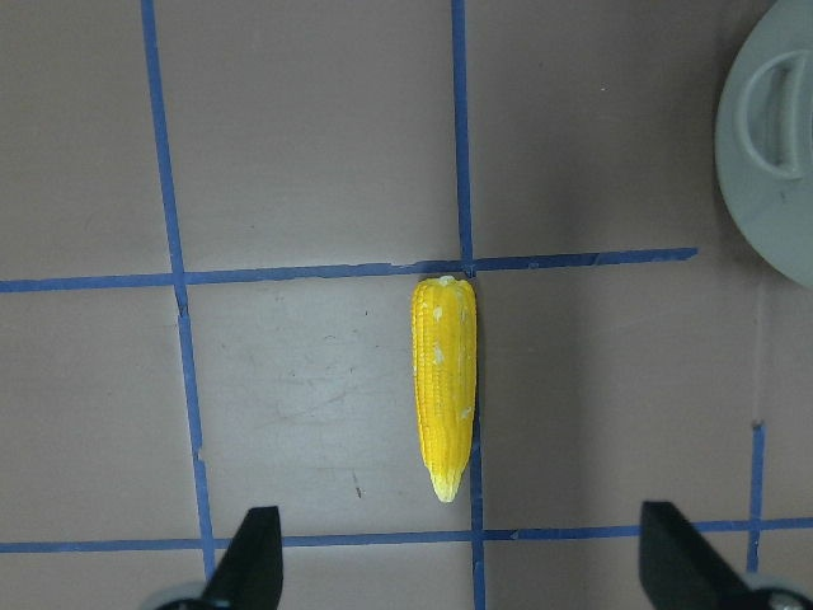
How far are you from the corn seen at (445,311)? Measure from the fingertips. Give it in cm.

Estimated at 27.6 centimeters.

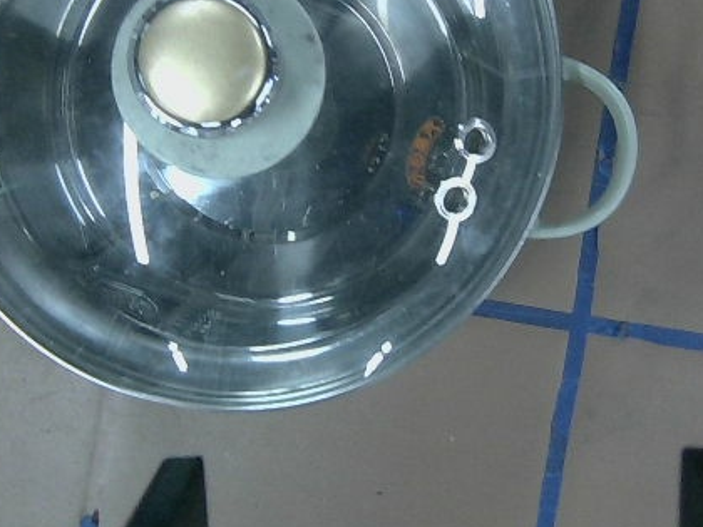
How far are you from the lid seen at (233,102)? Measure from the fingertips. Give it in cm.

Estimated at 12.3 centimeters.

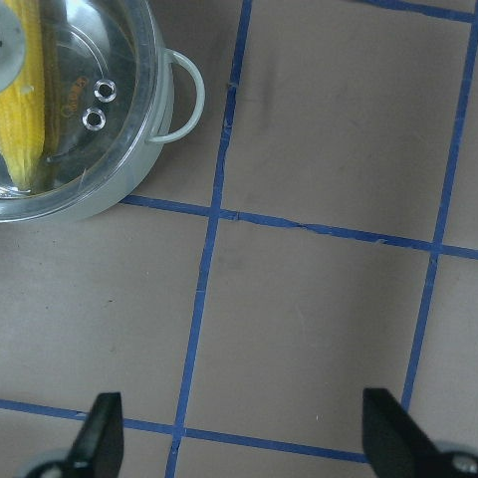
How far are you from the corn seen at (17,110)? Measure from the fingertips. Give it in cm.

Estimated at 32.4 centimeters.

